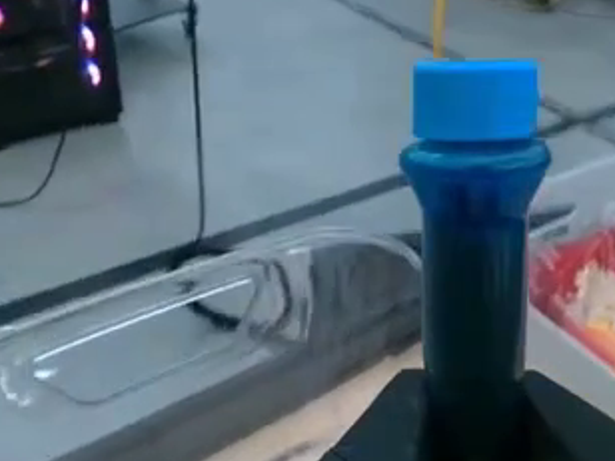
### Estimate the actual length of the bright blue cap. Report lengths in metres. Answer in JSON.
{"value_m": 0.016}

